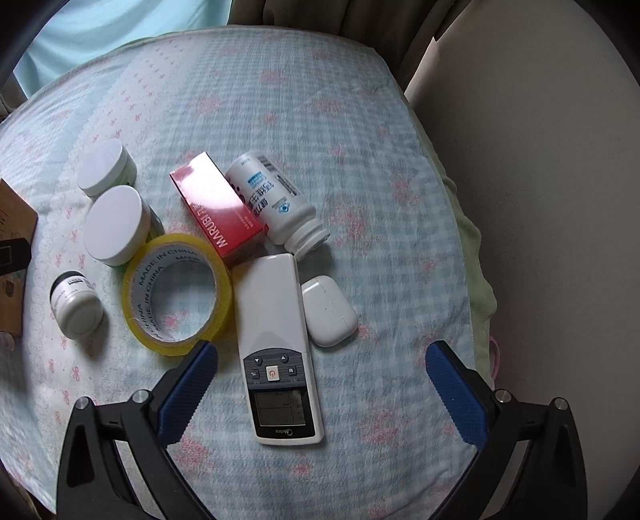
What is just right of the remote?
A small rounded white case
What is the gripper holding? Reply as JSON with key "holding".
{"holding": null}
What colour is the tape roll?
The tape roll is yellow.
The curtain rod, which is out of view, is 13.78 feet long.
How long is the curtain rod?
The curtain rod is 13.78 feet long.
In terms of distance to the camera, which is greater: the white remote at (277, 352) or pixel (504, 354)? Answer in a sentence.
Pixel (504, 354) is further.
